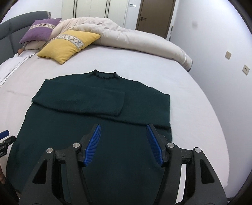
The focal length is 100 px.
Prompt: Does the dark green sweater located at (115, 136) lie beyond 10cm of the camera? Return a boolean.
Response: true

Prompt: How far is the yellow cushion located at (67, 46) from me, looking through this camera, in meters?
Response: 0.48m

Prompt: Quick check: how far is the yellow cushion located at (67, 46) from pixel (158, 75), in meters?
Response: 0.59m

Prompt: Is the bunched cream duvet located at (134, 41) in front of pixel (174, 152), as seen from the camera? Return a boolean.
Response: false

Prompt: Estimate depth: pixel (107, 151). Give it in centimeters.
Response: 18cm

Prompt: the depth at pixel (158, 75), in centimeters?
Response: 44cm

